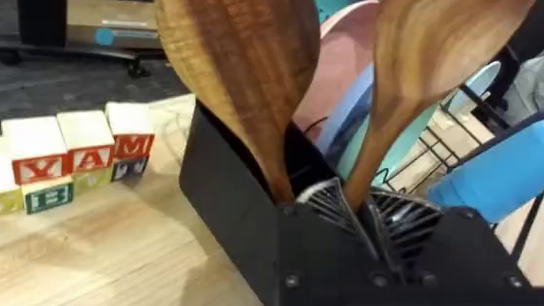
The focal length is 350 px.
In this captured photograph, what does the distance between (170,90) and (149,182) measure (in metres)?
1.383

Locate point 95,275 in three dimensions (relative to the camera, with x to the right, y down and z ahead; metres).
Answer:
(-0.122, 0.085, 0.243)

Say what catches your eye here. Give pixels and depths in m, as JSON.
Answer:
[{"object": "black holder", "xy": [215, 176], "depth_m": 0.220}, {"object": "pink plate", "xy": [350, 40], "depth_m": 0.375}]

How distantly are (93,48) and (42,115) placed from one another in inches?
15.13

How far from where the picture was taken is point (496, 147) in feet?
1.237

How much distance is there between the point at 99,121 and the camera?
249 mm

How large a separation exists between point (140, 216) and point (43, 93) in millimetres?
1297

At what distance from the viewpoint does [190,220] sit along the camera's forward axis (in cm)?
30.0

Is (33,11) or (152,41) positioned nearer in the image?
(33,11)

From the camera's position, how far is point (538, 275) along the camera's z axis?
469 millimetres

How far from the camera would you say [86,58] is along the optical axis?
4.838 feet

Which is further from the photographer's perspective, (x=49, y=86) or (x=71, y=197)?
(x=49, y=86)

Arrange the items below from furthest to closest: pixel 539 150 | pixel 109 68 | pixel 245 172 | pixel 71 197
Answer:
pixel 109 68, pixel 539 150, pixel 71 197, pixel 245 172

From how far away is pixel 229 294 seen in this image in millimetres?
275

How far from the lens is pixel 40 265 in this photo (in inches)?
9.16

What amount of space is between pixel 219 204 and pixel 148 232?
3.28 inches

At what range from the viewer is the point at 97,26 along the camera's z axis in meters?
1.515

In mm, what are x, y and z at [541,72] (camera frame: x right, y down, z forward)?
(951, -284, 1258)
